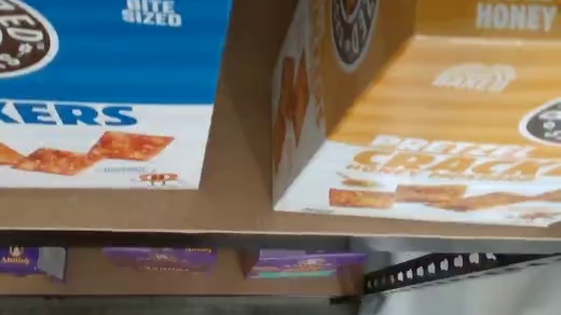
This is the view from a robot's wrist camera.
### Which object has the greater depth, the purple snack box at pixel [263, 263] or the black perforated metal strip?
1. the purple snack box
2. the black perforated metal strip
1

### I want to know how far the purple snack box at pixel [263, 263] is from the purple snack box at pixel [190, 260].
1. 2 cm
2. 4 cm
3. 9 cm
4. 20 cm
3

